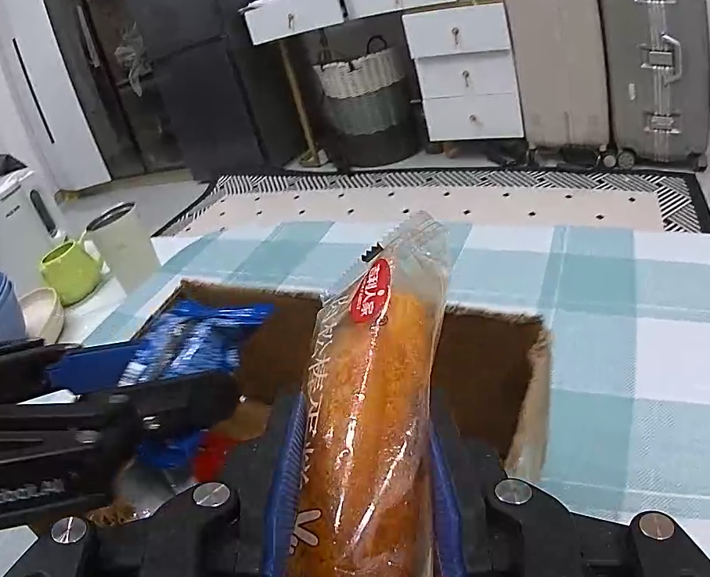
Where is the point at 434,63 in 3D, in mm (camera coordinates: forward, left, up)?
(1915, -347, 979)

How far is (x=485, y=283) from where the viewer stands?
43.3 centimetres

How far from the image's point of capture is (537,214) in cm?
159.2

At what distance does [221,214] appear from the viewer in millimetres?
2396

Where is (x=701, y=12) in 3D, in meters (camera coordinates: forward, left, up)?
(1.251, -1.331, 1.060)

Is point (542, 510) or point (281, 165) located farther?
point (281, 165)

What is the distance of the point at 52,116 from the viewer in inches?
127.38

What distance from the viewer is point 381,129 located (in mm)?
2276

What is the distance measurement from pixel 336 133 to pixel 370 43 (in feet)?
1.669

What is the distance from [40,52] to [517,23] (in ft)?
11.494

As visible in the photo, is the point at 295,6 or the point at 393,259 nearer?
the point at 393,259

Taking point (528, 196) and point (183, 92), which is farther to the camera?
point (183, 92)

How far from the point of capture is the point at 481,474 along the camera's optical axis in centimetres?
8.4

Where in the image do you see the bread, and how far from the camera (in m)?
(373, 433), 0.101 m

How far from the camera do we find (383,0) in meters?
1.809

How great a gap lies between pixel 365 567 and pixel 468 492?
0.102 feet

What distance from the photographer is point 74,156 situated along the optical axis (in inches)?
135.07

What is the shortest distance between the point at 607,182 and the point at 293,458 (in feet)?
6.385
